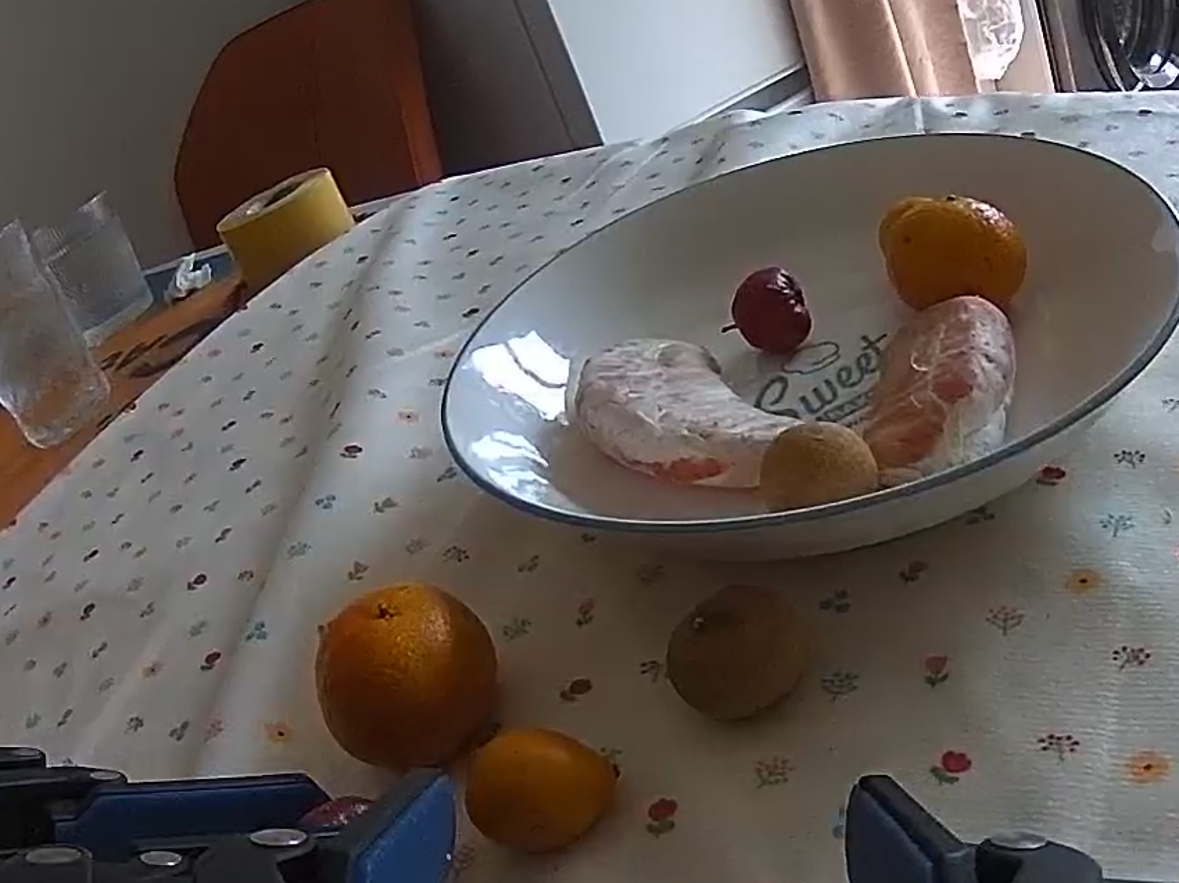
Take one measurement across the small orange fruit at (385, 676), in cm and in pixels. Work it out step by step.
True span ≈ 4.0 cm
Endpoints: (315, 676), (495, 676)
Apparent span = 495 − 315 = 180 px
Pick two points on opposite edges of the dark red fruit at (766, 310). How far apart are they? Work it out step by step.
True span ≈ 2.6 cm
Endpoints: (752, 272), (783, 352)
Apparent span = √((783 − 752)² + (352 − 272)²) = 86 px
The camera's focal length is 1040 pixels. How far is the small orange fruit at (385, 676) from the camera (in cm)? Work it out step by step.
Depth = focal length × true span ÷ apparent span = 1040 × 4.0 ÷ 180 = 23.1 cm
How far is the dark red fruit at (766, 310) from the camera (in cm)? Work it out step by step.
Depth = focal length × true span ÷ apparent span = 1040 × 2.6 ÷ 86 = 31.4 cm
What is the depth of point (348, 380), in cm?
38.9
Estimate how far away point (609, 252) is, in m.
0.34
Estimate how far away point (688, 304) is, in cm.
34.0
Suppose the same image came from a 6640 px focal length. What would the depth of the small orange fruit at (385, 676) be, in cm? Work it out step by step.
Depth = focal length × true span ÷ apparent span = 6640 × 4.0 ÷ 180 = 147.6 cm
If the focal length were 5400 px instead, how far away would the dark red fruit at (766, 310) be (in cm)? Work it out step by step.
Depth = focal length × true span ÷ apparent span = 5400 × 2.6 ÷ 86 = 163.3 cm
